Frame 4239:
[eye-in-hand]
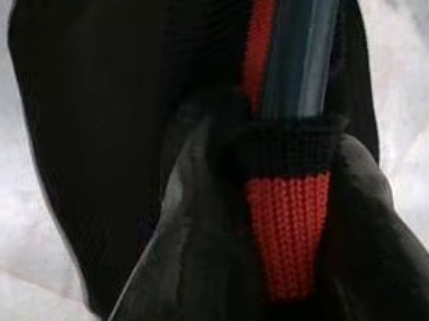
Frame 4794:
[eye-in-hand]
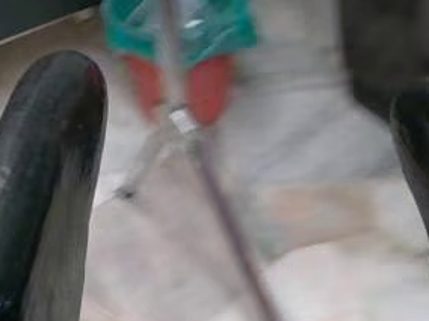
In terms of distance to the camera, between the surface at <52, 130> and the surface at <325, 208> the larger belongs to the surface at <325, 208>.
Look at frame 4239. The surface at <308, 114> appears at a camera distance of 7.0 cm.
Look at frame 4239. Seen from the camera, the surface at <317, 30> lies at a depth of 7.0 cm.
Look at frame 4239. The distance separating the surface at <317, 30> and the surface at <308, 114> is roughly 1.0 cm.
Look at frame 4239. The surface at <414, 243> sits 6.5 cm from the camera.
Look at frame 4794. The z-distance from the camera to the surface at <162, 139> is 81.0 cm.
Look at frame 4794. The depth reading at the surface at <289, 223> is 95.3 cm.
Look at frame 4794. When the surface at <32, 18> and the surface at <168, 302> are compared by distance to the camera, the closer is the surface at <168, 302>.
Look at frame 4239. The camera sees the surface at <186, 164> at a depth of 7.1 cm.
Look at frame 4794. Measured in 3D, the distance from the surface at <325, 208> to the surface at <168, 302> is 29.0 cm.
